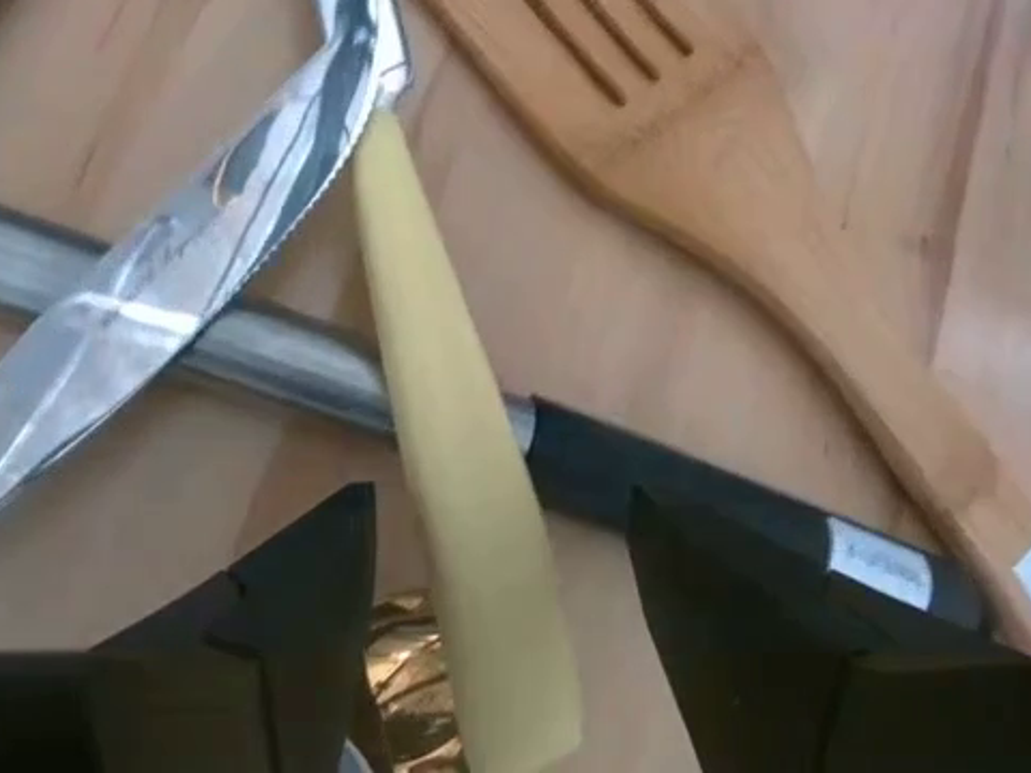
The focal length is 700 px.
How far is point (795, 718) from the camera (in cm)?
6.6
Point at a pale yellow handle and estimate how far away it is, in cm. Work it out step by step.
Position in the image: (454, 516)
Edge pixels: (401, 450), (512, 426)
Apparent span = √((512 − 401)² + (450 − 426)²) = 114 px
Real span ≈ 1.8 cm
Depth = focal length × real span ÷ apparent span = 700 × 1.8 ÷ 114 = 11.1 cm
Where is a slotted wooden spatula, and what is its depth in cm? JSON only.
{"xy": [797, 256], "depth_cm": 15.5}
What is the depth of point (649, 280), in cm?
15.3
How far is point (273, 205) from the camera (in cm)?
11.4
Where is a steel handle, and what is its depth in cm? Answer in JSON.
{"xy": [284, 368], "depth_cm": 11.7}
